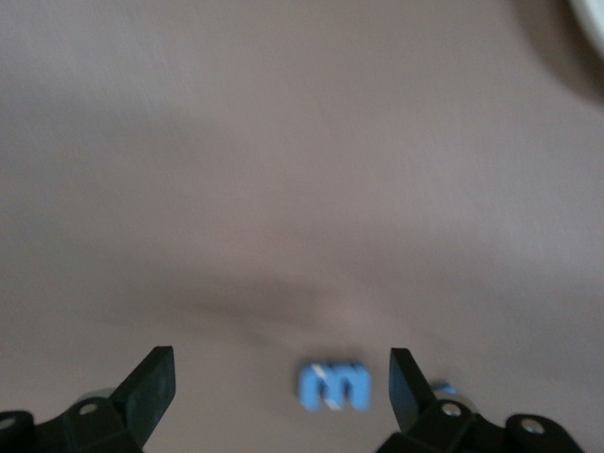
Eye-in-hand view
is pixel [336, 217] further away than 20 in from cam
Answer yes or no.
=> no
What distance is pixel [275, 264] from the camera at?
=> 7.6 in
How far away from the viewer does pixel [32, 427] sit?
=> 4.0 in
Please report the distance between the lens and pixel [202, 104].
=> 6.9 in
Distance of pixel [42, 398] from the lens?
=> 7.8 in
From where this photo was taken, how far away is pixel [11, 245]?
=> 7.2 in
